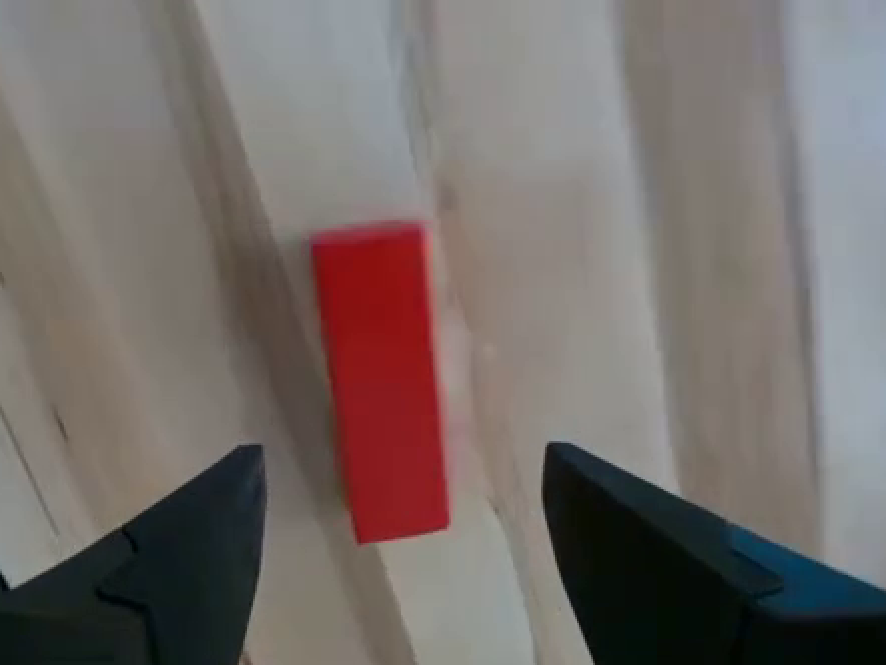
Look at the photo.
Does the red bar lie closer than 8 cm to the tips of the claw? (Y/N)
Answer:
Y
